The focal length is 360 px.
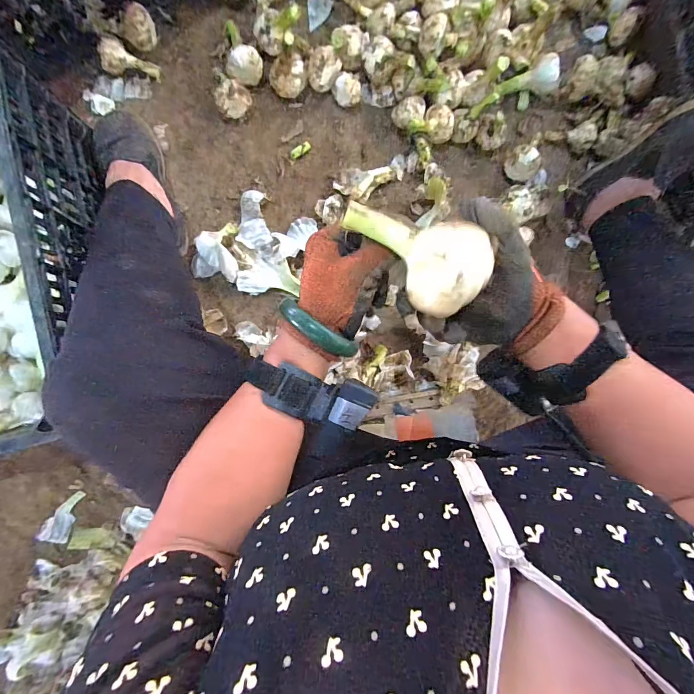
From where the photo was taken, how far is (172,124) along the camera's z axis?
56.4 cm

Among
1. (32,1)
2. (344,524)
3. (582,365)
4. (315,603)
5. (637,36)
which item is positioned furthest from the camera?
(637,36)

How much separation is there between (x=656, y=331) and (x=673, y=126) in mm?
303

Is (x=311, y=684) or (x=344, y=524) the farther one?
(x=344, y=524)

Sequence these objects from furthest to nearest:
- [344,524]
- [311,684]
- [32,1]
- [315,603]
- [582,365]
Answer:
[32,1]
[582,365]
[344,524]
[315,603]
[311,684]

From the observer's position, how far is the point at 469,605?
156 mm

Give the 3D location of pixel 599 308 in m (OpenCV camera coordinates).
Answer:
(0.436, -0.066, 0.616)

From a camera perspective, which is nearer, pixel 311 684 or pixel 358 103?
pixel 311 684

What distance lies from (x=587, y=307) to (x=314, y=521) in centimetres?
62.8

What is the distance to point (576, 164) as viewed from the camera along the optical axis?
0.629 metres

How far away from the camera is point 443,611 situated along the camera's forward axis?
0.504 ft

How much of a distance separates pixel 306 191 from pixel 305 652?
592mm

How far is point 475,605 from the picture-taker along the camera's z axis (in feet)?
0.509

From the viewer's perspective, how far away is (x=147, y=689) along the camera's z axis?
0.152 metres

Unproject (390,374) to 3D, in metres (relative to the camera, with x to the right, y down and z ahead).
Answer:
(0.075, 0.047, 0.617)

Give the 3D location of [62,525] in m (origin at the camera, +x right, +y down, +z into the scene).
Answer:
(-0.460, 0.288, 0.576)

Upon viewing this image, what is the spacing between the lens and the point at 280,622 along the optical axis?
152mm

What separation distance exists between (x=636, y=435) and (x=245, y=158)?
0.612m

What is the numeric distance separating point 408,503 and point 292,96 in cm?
61.7

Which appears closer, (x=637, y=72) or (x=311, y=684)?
(x=311, y=684)

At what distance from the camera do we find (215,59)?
22.05 inches

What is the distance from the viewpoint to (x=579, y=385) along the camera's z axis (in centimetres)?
27.3

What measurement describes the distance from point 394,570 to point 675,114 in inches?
26.09
